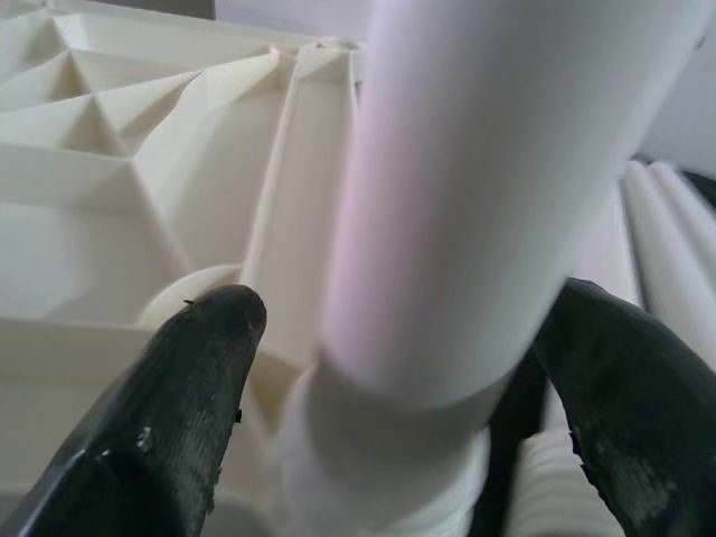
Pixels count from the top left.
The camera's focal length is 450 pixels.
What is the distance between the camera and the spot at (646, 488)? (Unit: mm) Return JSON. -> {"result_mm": 63}
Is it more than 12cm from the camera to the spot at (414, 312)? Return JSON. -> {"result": false}
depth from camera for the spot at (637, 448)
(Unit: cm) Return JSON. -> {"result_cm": 6.4}
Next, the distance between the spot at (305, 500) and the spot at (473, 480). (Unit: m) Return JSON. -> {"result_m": 0.032}
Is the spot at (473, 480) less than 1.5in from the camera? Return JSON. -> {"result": false}
